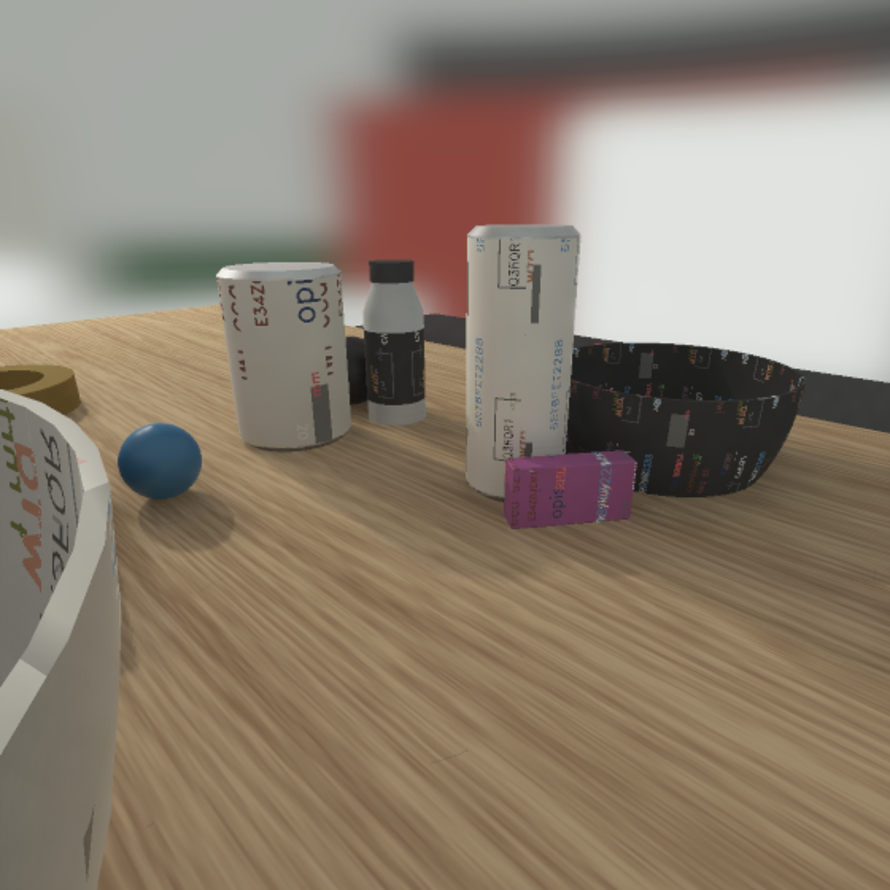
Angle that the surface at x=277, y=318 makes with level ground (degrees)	90
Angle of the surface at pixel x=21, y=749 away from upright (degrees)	7
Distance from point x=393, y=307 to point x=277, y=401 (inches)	3.9
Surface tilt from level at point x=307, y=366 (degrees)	90
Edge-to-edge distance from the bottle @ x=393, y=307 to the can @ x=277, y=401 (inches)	0.7
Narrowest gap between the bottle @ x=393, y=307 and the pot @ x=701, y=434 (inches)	3.7
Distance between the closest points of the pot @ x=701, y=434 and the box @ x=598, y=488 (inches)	0.5
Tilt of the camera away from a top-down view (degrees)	69
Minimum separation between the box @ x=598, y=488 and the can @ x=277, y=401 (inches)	5.5
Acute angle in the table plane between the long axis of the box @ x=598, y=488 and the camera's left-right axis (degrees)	9
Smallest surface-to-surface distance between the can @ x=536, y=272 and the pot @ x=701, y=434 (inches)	0.2
